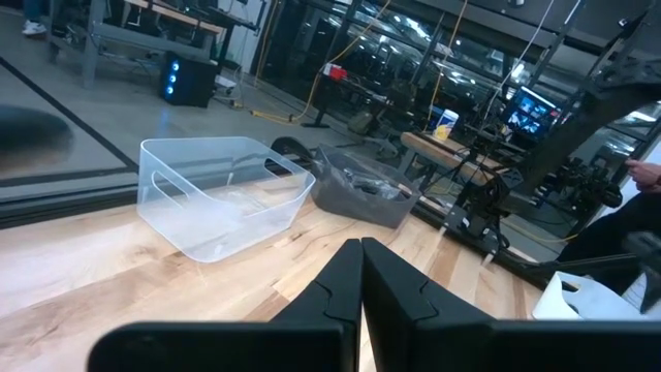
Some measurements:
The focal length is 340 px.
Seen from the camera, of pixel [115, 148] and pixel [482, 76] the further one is pixel [482, 76].
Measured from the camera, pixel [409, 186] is 0.70 m away.
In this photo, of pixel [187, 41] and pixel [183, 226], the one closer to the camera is pixel [183, 226].
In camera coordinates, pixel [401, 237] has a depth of 0.63 m.
